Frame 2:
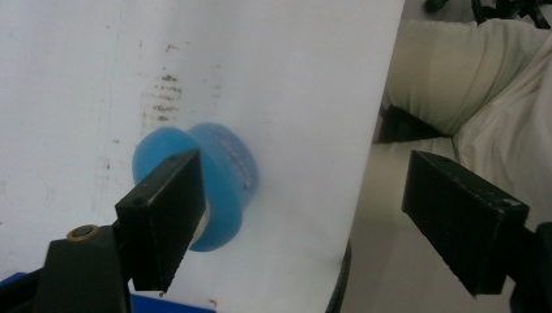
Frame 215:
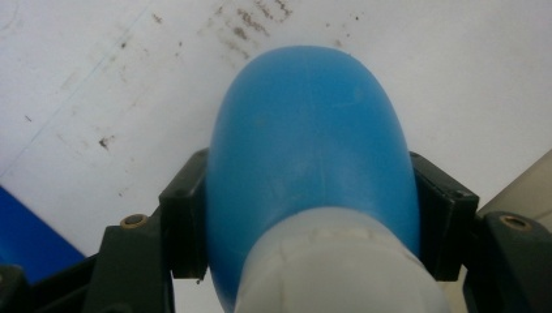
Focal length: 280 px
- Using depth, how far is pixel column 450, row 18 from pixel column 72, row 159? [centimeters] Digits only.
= 30.8
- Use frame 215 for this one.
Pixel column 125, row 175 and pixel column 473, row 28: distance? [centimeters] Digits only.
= 28.9
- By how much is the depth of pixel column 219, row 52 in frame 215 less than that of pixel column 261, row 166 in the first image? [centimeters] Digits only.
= 11.9
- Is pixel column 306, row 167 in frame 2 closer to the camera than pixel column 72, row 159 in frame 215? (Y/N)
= N.
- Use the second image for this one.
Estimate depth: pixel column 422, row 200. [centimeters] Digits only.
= 8.5
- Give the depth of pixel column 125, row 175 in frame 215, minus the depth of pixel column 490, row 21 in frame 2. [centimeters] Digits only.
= -20.7
